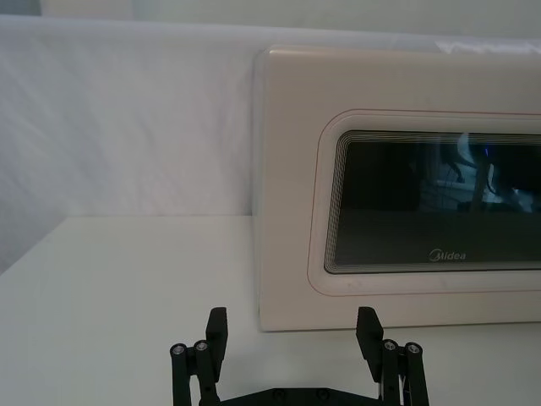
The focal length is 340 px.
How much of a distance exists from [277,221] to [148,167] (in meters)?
0.33

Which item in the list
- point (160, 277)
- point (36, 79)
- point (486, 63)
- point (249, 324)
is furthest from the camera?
point (36, 79)

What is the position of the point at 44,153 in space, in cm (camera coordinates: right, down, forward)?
(-34.2, -7.4, 49.5)

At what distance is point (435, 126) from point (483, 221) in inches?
4.07

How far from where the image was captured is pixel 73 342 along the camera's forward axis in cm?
31.0

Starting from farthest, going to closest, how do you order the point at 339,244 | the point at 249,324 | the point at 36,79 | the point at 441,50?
1. the point at 441,50
2. the point at 36,79
3. the point at 249,324
4. the point at 339,244

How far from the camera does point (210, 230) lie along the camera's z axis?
51.8cm

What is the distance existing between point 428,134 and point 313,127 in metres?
0.09

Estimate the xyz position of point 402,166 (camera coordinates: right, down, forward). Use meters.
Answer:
(0.099, -0.028, 0.258)

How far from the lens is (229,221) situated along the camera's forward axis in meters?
0.55

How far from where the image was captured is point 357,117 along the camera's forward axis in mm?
234

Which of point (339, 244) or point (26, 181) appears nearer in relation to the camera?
point (339, 244)

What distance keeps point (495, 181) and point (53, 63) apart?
539 mm

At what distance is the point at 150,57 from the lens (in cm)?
46.0

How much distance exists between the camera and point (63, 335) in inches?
12.44

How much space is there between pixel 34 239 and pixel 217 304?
0.38m

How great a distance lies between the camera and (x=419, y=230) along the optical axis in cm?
28.4

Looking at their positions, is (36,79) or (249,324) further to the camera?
(36,79)

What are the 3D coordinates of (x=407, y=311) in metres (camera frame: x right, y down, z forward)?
(0.124, 0.102, 0.312)

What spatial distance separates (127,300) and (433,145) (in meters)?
0.34

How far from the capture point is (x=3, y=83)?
17.77 inches

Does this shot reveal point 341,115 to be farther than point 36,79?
No

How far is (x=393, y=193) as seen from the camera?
0.27 m
